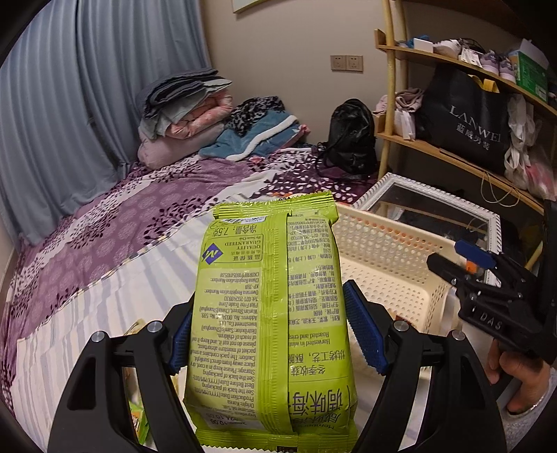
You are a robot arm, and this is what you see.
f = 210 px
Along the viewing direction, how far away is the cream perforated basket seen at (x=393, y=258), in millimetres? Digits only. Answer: 297
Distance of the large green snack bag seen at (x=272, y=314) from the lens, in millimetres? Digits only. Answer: 79
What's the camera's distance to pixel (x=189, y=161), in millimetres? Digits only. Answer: 1104
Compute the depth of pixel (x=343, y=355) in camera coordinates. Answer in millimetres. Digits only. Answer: 67
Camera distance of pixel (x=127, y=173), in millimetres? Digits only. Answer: 1141
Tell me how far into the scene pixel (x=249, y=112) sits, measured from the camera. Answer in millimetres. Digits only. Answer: 1094
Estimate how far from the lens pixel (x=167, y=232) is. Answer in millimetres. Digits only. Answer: 656
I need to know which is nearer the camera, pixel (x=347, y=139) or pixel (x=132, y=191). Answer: pixel (x=347, y=139)
